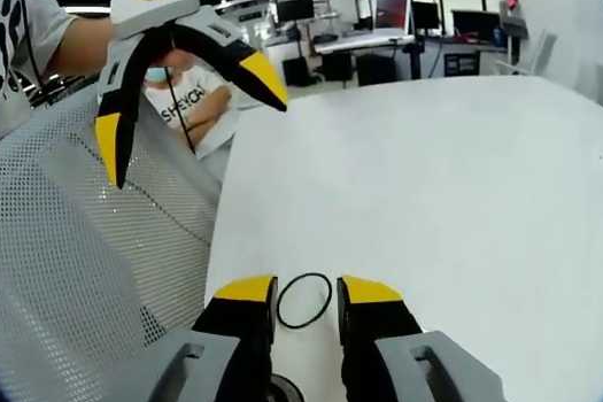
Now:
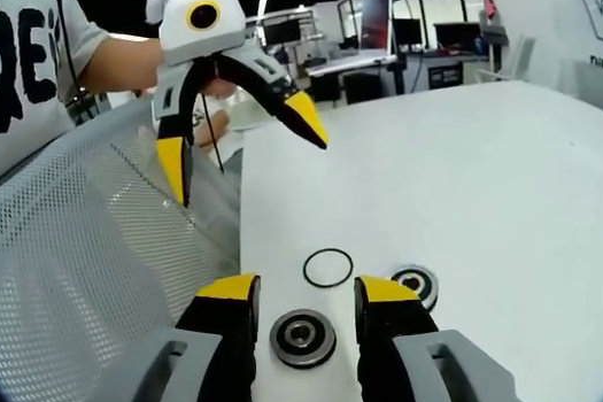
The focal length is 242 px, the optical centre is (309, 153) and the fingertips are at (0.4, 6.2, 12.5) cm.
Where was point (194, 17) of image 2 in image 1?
out of view
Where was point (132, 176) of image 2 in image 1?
[97, 169]
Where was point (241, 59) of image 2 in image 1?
[196, 25]
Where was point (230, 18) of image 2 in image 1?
out of view
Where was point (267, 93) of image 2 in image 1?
[223, 58]
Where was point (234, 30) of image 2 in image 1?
out of view
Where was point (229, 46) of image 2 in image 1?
[182, 14]
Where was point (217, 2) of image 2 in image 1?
out of view
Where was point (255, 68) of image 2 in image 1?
[210, 33]
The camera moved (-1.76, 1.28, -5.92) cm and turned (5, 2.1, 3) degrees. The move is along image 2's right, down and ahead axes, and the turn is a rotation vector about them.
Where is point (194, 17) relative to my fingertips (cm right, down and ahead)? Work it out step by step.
In image 1: out of view, so can't triangulate
Depth ≈ 15.8 cm
Right of the camera ≈ -9.4 cm
Down from the camera ≈ -11.1 cm
From the fingertips = (right, down, depth) − fingertips = (-9.4, -11.1, 15.8) − (0.4, 6.2, 12.5) = (-9.8, -17.3, 3.3) cm
Between the fingers? no
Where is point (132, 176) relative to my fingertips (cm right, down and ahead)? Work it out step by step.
In image 1: (97, 169)
Lens distortion: too large to triangulate
Depth ≈ 21.2 cm
Right of the camera ≈ -19.3 cm
Down from the camera ≈ 2.5 cm
From the fingertips = (right, down, depth) − fingertips = (-19.3, 2.5, 21.2) − (0.4, 6.2, 12.5) = (-19.7, -3.7, 8.7) cm
Between the fingers? no
